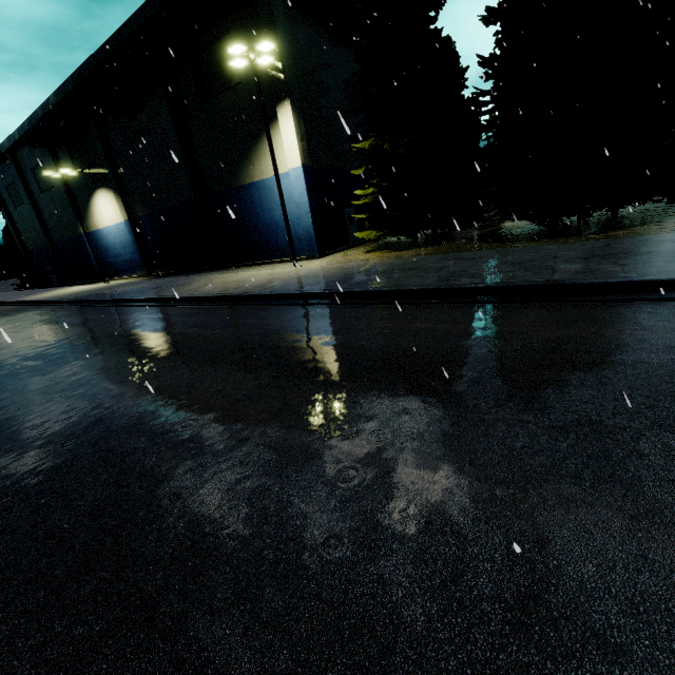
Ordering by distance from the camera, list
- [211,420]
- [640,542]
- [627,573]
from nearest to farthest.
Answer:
[627,573] < [640,542] < [211,420]

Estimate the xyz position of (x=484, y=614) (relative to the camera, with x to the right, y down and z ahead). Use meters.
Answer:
(0.84, 1.59, 1.93)

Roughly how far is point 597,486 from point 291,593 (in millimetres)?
2389

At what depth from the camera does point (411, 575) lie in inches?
86.9

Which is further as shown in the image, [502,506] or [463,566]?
[502,506]

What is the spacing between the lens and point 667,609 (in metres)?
1.81

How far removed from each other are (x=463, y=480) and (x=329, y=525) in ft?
3.88

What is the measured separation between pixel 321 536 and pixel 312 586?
38 cm

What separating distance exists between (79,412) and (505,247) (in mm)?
13799

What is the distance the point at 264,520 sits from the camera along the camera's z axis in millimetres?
2832

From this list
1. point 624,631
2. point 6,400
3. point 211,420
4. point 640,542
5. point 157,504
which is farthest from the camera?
point 6,400

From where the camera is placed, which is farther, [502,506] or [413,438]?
[413,438]

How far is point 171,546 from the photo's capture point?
274 cm

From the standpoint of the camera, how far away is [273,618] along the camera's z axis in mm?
2105

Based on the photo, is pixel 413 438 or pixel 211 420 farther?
pixel 211 420

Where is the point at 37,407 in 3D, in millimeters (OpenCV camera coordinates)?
(-5397, 1261, 6070)

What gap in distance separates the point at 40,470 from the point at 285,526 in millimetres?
3490

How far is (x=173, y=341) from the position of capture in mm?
8773

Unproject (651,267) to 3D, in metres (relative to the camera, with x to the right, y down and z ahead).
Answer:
(6.29, -1.41, 6.77)

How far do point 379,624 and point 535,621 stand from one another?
86 cm

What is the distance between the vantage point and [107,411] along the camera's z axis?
212 inches

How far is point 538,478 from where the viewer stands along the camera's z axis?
276 cm

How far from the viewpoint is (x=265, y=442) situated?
153 inches
